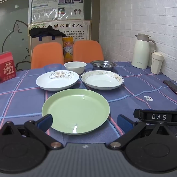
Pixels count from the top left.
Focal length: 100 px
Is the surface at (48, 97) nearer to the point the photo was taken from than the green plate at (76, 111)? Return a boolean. false
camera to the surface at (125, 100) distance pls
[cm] The surface at (125, 100) sits about 32.1 cm away.
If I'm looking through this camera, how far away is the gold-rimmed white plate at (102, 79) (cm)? About 45.3 cm from the camera.
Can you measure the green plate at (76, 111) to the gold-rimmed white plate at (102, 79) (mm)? 229 mm or so.
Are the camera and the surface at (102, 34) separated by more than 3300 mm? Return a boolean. false
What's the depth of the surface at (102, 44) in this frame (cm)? About 142.6 cm.
